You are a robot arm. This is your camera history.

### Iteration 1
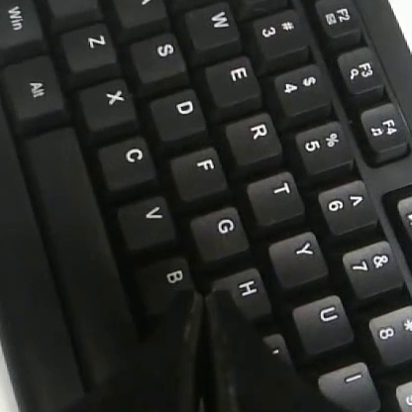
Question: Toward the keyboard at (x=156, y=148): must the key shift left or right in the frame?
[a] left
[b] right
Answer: [b] right

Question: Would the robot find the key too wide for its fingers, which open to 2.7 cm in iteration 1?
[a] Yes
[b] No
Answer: [b] No


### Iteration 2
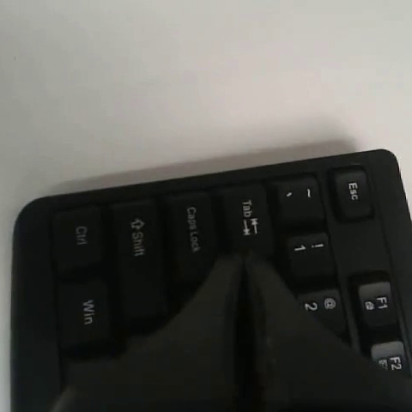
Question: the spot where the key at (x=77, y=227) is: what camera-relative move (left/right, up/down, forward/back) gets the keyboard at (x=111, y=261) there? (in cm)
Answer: left: 1.2 cm / up: 1.1 cm / forward: 0.2 cm

